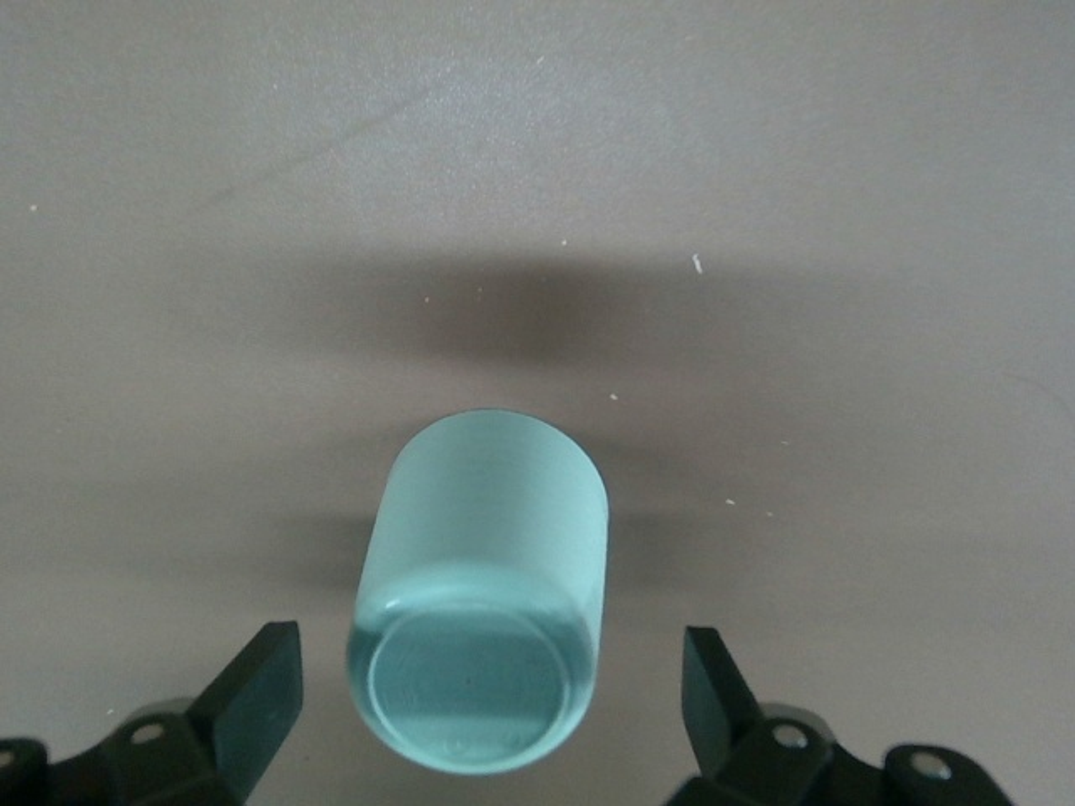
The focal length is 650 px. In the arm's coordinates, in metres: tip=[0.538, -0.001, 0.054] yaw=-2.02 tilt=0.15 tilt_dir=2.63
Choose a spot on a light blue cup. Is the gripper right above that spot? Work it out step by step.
Light blue cup: at (476, 633)
Spot straight below the gripper: (498, 642)
Offset right in the picture ≈ -0.002 m
Offset up in the picture ≈ 0.020 m
Picture right, in the arm's axes = (cos(yaw), sin(yaw)) = (cos(-2.02), sin(-2.02)) = (-0.434, -0.901)
Picture up, in the arm's axes = (-sin(yaw), cos(yaw)) = (0.901, -0.434)
Move = offset right * picture right + offset up * picture up = -0.002 * (-0.434, -0.901) + 0.020 * (0.901, -0.434) = (0.019, -0.007) m
New position = tip + move = (0.538, -0.001) + (0.019, -0.007) = (0.557, -0.008) m
Length of the move = sqrt(0.019^2 + (-0.007)^2) = 0.02025 m
Lined up (within 0.02 m)? 0.02025 >= 0.02, so no
